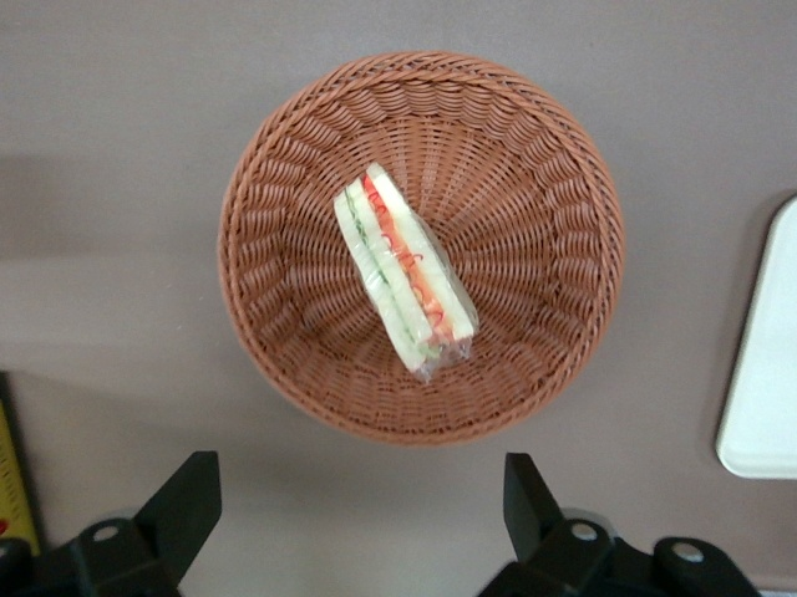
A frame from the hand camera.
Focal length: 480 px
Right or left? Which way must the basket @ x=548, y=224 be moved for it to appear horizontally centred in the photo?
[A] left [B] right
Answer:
A
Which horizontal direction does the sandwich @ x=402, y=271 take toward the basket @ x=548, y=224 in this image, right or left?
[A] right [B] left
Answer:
A
